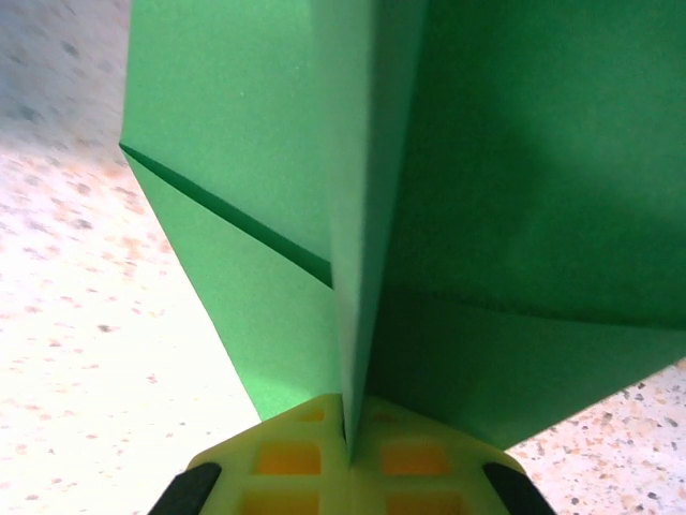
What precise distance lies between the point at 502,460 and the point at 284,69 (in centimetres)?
7.7

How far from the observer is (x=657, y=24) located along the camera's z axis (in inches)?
2.76

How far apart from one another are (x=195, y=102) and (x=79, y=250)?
8.6cm

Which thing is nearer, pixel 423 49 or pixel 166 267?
pixel 423 49

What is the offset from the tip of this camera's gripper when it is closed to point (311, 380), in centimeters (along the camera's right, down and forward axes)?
(-1.0, -0.5, 1.0)

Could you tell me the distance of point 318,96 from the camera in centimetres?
7.8

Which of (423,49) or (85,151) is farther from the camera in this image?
(85,151)

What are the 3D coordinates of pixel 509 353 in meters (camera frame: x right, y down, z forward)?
(0.034, 0.019, 0.087)

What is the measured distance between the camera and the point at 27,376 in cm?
15.9

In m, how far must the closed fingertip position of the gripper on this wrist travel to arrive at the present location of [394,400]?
0.011

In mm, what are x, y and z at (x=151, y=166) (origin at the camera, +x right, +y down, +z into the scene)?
(-43, -21, 93)

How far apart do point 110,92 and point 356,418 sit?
121mm

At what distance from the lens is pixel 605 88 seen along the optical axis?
0.073 meters

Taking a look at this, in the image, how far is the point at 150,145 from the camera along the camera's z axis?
92mm

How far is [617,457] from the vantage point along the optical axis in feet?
0.403

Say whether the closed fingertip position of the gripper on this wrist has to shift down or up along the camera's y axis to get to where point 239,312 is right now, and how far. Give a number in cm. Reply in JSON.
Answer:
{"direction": "up", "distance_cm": 2.2}

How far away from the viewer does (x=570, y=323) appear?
0.083 m

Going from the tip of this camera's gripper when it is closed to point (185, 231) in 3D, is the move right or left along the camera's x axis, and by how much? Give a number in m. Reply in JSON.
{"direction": "left", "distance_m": 0.038}

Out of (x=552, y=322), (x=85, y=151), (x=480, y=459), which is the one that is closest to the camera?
(x=480, y=459)

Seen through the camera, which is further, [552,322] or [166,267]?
[166,267]

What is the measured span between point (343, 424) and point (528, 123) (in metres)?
0.064

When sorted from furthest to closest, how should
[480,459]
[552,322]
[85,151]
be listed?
[85,151] > [552,322] > [480,459]

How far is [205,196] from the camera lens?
0.301ft

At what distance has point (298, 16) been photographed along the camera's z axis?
77 millimetres

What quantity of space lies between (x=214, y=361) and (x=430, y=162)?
100 mm

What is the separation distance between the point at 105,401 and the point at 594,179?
0.169m

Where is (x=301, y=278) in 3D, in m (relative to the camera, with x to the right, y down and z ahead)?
(-0.009, 0.004, 0.091)
